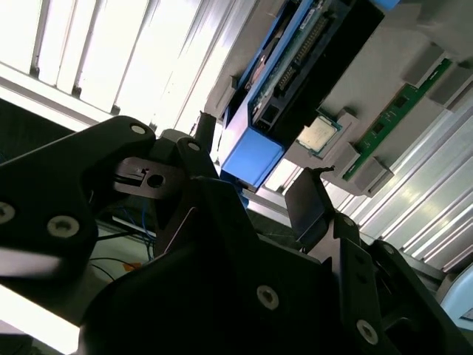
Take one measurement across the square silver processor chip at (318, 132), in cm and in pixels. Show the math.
Actual size: about 3.2 cm
Edges: (305, 147), (328, 121)
Size in pixels = sqrt((328 - 305)^2 + (147 - 121)^2) = 35 px
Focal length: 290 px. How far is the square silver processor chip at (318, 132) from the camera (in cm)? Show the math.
Distance from the camera = focal length * actual size / size in pixels = 290 * 3.2 / 35 = 26.5 cm
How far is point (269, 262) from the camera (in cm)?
7.3
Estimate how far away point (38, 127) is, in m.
1.17
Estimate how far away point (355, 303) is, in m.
0.07
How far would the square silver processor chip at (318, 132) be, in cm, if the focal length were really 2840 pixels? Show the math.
Distance from the camera = focal length * actual size / size in pixels = 2840 * 3.2 / 35 = 259.7 cm
